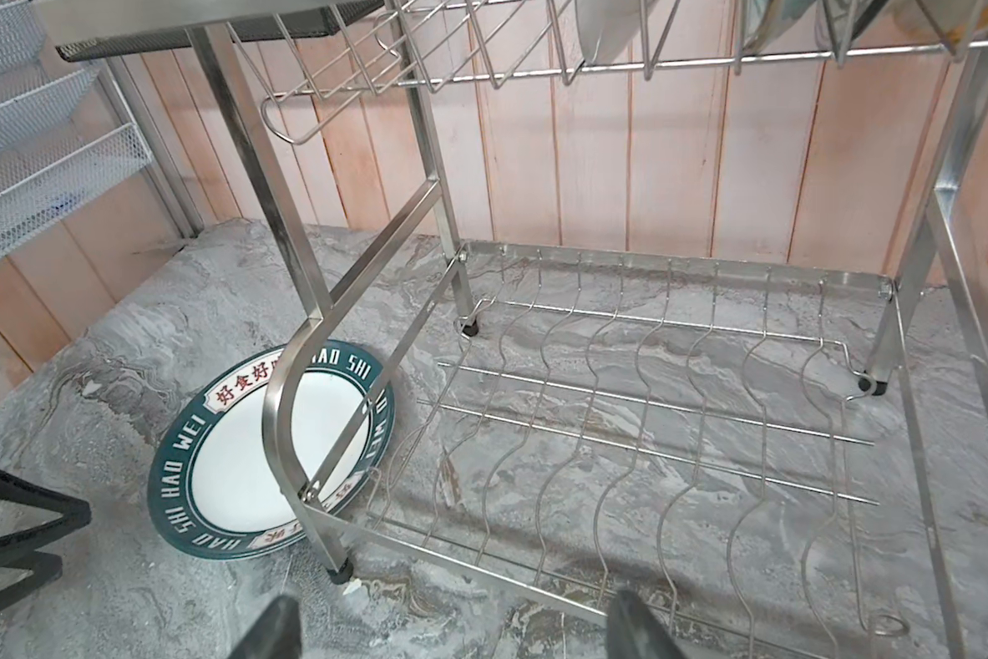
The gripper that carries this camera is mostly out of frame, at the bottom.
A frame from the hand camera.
Would the gripper still be short of the plate at (220,509) after advancing 6 inches in the direction it points?
[a] Yes
[b] No
=> a
Relative to the gripper, how far over to the left or right is the dish rack at (660,433)?
[a] left: 5.7 inches
[b] right: 5.7 inches
=> b
What forward advance puts the fingertips level with the dish rack at (660,433)?
[a] 10.5 inches
[b] 5.6 inches
=> a
How much left-right adjustment before the fingers are lined up with the plate at (220,509)?
[a] left: 7.4 inches
[b] right: 7.4 inches
=> a
